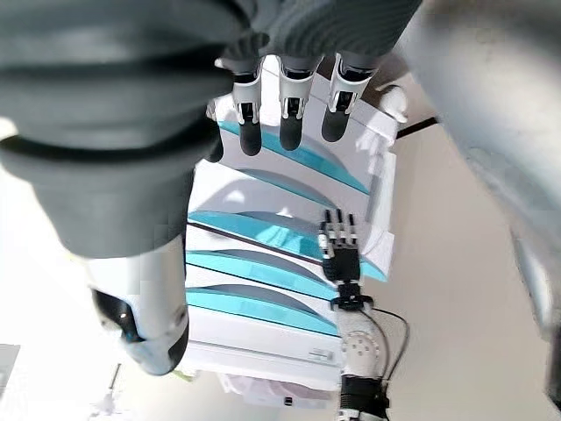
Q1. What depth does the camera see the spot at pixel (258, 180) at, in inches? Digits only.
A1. 25.0

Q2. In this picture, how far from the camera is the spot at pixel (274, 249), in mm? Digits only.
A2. 643

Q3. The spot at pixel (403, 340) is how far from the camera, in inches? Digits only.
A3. 31.7

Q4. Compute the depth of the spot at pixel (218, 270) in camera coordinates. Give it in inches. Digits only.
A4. 23.3

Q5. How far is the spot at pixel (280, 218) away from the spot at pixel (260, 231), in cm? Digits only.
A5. 6.0

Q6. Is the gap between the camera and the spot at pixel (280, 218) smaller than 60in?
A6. yes

